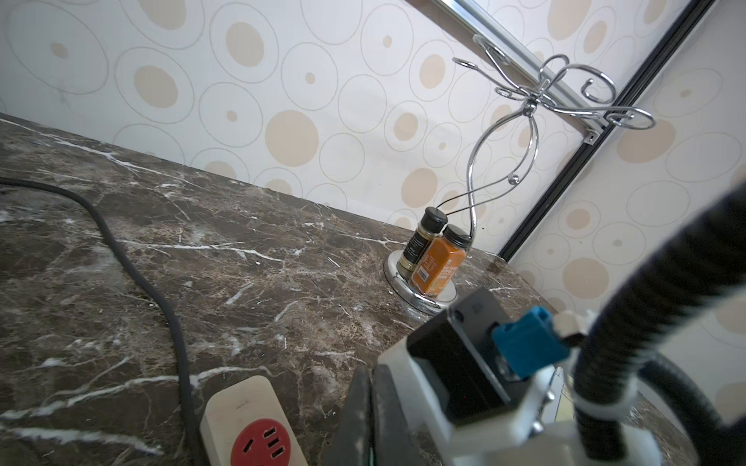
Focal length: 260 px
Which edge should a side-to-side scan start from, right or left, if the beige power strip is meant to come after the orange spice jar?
Right
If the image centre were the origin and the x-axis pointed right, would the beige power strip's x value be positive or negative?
Negative
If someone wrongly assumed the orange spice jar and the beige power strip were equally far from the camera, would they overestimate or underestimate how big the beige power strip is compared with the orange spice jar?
Overestimate
